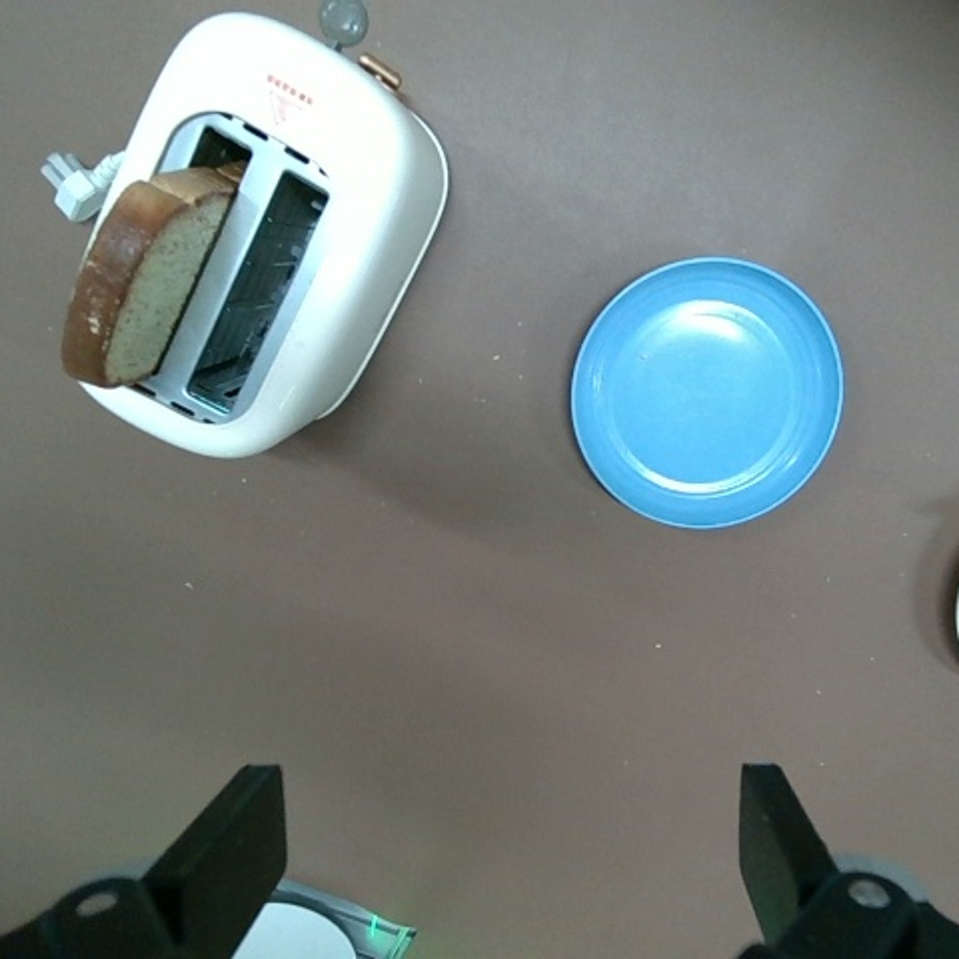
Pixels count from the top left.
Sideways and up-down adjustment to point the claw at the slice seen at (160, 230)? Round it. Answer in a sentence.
0.16 metres to the left and 0.16 metres up should do it.
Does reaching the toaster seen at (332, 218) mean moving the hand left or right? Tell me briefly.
Left!
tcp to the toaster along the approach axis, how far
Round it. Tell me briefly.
0.24 metres ahead.
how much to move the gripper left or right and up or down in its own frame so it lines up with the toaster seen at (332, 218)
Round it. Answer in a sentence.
To center the toaster seen at (332, 218) on the tool axis, the gripper moves 0.11 metres to the left and 0.18 metres up.
